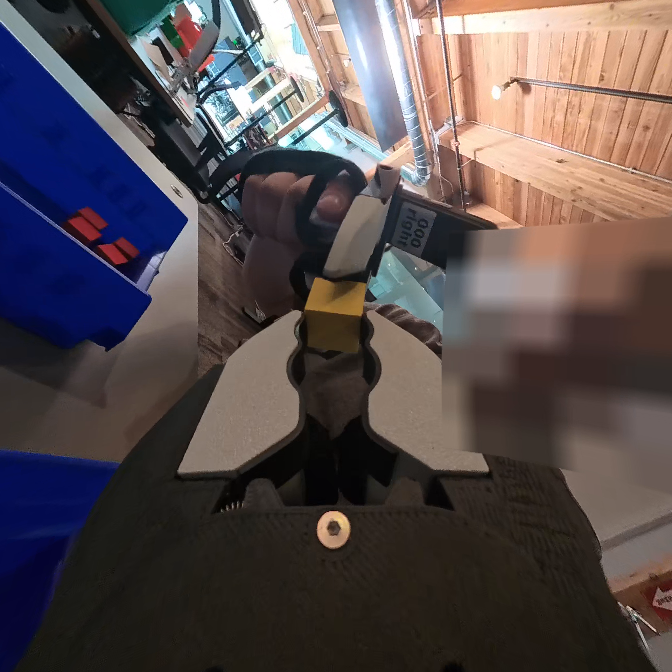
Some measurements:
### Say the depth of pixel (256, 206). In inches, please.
About 7.0 inches from the camera.

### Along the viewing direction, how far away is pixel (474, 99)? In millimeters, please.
Around 3452 millimeters.

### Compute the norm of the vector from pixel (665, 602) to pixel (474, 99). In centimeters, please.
Looks like 464.4 centimeters.

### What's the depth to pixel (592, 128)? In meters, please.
2.466 meters from the camera.

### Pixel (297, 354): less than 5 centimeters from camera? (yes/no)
No.

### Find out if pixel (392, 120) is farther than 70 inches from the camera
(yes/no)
Yes.

